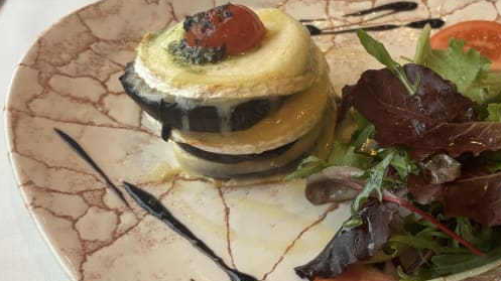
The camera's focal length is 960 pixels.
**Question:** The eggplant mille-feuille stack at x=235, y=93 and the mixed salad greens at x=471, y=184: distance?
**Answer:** 103 mm

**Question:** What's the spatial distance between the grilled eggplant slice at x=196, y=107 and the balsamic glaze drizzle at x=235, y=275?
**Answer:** 70 mm

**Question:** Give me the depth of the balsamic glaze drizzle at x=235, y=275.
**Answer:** 380 mm

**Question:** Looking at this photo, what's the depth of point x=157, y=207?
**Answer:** 401 mm

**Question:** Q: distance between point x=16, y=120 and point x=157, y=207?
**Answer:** 73 mm

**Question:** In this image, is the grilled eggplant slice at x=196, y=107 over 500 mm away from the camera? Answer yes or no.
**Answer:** No

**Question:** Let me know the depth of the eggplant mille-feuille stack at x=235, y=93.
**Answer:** 388 mm

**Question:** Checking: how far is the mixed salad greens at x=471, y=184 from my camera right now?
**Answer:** 358 mm

